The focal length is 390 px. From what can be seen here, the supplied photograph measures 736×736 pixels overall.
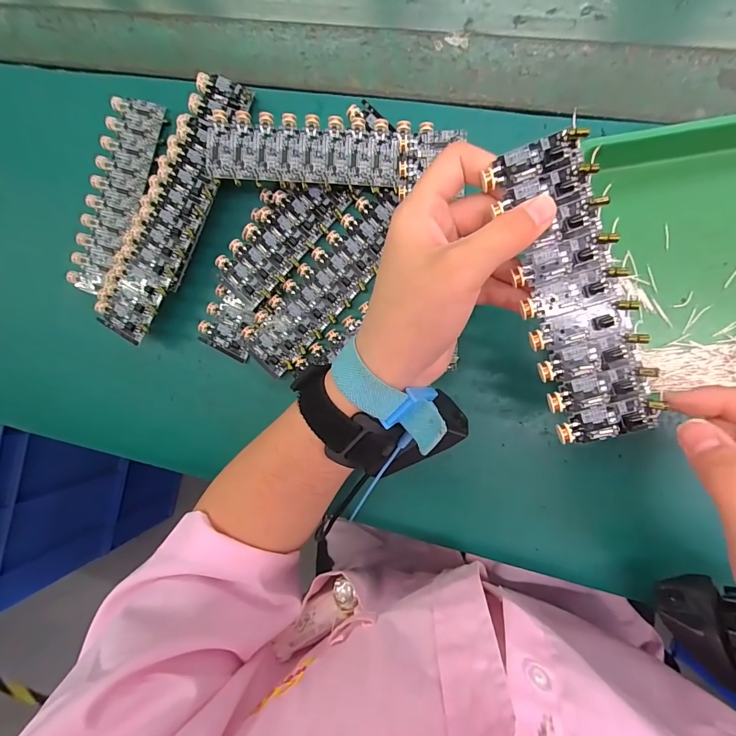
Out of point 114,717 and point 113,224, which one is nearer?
point 114,717

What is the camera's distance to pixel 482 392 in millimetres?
272

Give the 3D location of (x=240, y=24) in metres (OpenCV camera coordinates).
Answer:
(-0.096, -0.258, 0.291)

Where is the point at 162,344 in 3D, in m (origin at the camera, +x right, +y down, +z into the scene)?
(-0.171, -0.019, 0.323)

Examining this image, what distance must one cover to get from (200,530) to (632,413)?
24.1 centimetres

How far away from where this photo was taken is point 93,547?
0.85 metres

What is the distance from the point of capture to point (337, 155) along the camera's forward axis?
10.43 inches

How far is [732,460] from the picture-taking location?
0.495 ft

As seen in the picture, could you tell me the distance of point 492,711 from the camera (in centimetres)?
15.2

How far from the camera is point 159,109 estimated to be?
30.0 centimetres

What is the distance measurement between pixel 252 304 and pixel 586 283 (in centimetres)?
21.8

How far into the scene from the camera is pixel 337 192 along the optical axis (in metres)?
0.28

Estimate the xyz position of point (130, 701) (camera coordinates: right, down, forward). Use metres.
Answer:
(-0.098, 0.137, 0.159)

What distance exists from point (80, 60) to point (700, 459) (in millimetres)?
482

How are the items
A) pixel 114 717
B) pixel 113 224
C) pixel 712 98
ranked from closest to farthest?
pixel 114 717 < pixel 712 98 < pixel 113 224

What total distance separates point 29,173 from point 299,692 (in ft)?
1.67

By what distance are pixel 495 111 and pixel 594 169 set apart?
0.420 ft

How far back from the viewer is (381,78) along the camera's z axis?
27.4 centimetres

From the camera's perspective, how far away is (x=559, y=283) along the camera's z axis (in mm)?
181

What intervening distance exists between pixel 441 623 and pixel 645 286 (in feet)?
0.77

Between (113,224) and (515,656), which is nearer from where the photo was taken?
(515,656)

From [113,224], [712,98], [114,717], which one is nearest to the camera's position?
[114,717]
